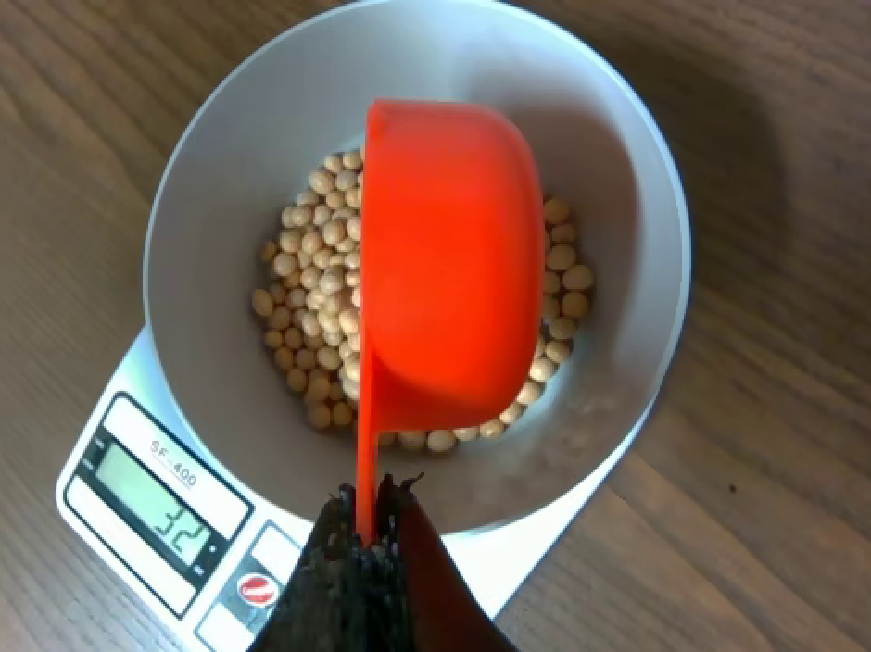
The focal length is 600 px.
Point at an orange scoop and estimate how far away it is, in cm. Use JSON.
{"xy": [453, 260], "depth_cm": 9.2}
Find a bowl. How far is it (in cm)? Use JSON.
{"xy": [477, 52], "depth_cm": 13.4}
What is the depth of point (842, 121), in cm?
18.0
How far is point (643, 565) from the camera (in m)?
0.188
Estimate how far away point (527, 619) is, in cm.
19.7
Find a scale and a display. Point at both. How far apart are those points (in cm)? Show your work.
Scale: pixel (201, 545), depth ≈ 21.1 cm
Display: pixel (123, 475), depth ≈ 22.2 cm
Offset across the image ≈ 3.9 cm
Depth offset = 22.2 − 21.1 = 1.1 cm
Straight-line distance = √(offset across the image² + depth offset²) = √(3.9² + 1.1²) = 4.1 cm
